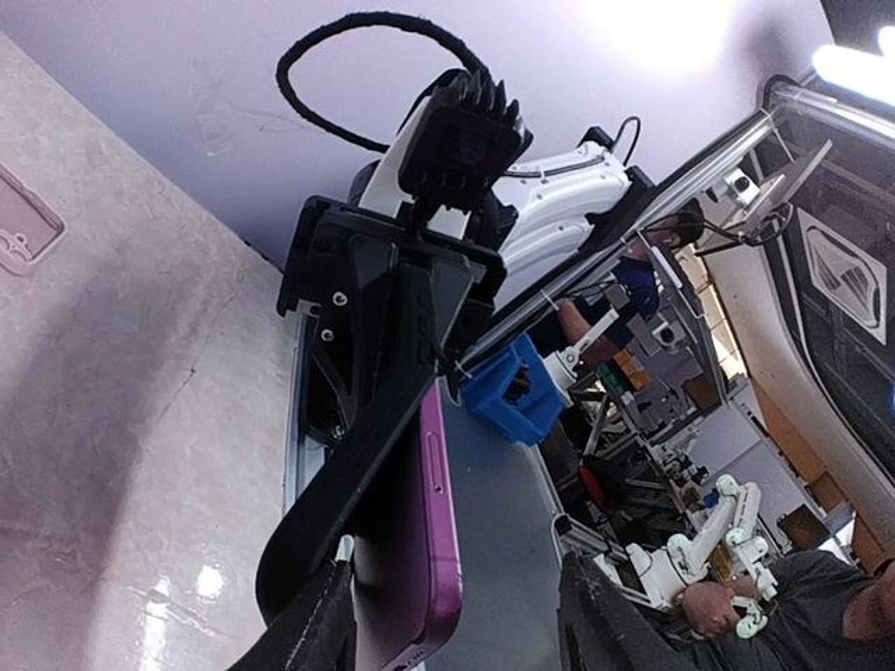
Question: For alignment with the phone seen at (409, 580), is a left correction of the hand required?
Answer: yes

